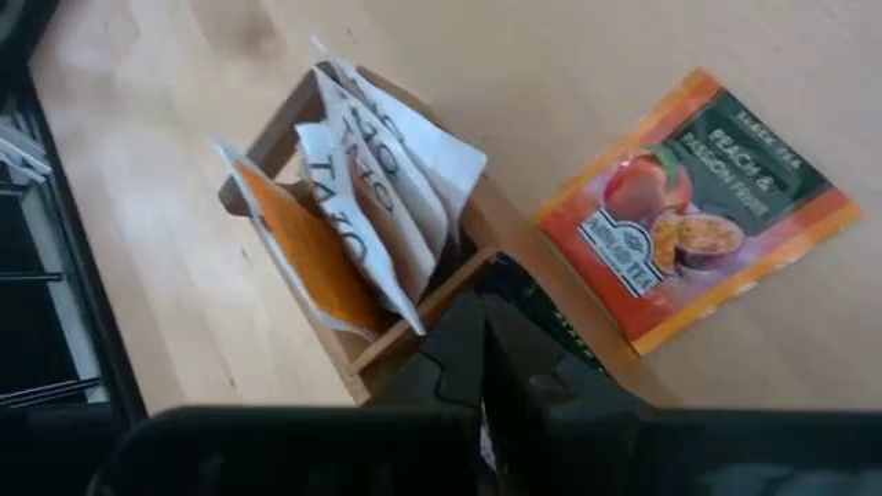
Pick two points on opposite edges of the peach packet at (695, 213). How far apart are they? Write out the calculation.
Real span ≈ 6.5 cm
Edges: (633, 132), (752, 287)
Apparent span = √((752 − 633)² + (287 − 132)²) = 195 px
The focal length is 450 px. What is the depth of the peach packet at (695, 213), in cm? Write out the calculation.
Depth = focal length × real span / apparent span = 450 × 6.5 / 195 = 15.0 cm
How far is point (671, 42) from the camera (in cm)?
15.5
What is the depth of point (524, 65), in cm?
18.0
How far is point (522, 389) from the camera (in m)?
0.07
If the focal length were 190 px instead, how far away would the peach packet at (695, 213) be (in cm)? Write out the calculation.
Depth = focal length × real span / apparent span = 190 × 6.5 / 195 = 6.3 cm
